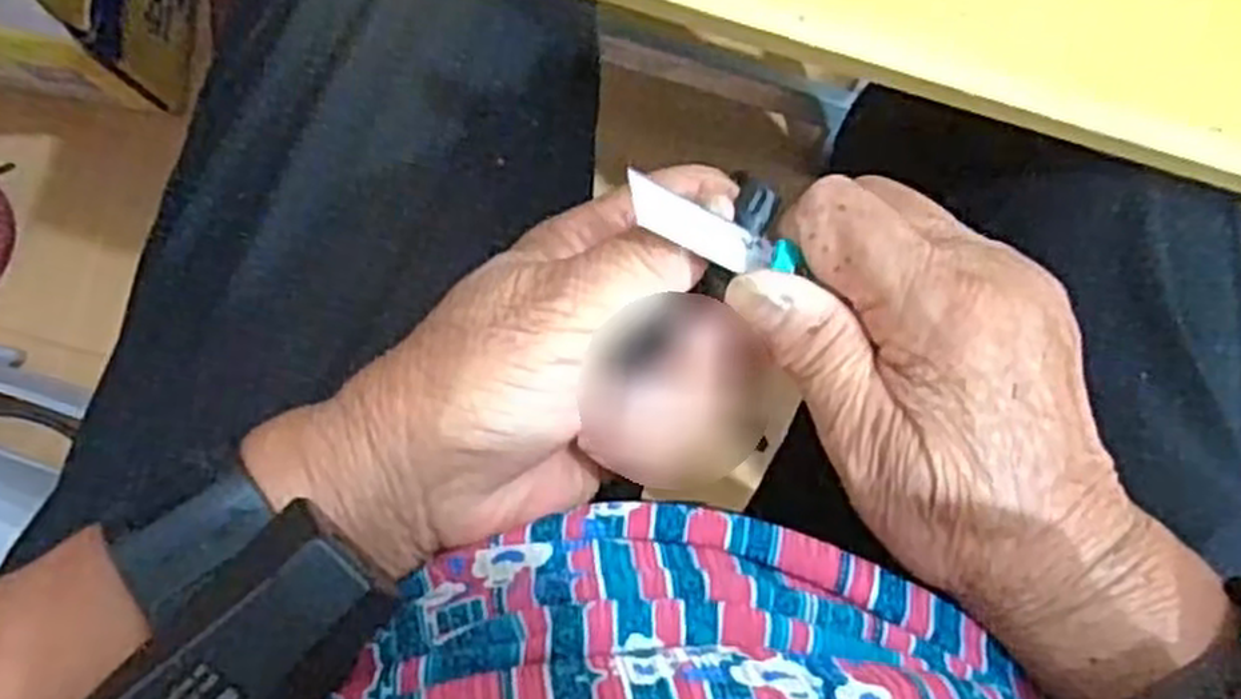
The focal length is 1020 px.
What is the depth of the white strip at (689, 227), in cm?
26.1
